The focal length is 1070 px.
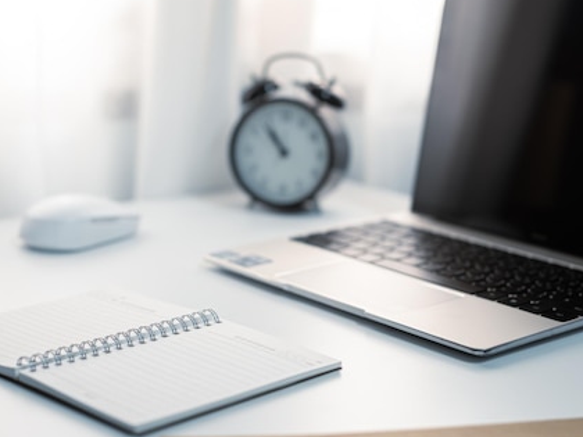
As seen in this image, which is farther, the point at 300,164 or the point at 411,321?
the point at 300,164

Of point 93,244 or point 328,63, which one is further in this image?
point 328,63

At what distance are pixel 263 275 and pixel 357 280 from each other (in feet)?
0.32

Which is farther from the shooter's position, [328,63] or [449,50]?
[328,63]

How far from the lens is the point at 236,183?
150 centimetres

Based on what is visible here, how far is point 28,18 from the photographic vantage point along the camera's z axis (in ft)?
4.62

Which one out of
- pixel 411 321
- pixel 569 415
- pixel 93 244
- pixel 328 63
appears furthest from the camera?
pixel 328 63

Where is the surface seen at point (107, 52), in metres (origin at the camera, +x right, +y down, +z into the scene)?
(-0.25, -0.23, 1.50)

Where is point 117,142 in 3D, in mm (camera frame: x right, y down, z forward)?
(-247, -108, 1539)

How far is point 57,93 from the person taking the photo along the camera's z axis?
57.8 inches

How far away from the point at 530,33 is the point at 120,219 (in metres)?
0.53

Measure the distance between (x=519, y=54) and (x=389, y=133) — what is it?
0.55 m

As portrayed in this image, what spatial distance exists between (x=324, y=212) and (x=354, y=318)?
1.43 ft

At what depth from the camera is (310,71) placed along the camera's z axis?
67.6 inches

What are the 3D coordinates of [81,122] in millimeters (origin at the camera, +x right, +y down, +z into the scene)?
(-289, -132, 1494)

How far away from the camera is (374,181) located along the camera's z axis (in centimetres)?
178

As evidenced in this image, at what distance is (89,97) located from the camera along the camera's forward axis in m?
1.49

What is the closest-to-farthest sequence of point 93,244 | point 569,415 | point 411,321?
1. point 569,415
2. point 411,321
3. point 93,244

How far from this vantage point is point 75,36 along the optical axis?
1.47 m

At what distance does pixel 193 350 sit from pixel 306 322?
14 cm

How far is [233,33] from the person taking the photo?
158 cm

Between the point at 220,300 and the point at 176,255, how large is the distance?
173 mm

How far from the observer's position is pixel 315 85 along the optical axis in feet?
4.71
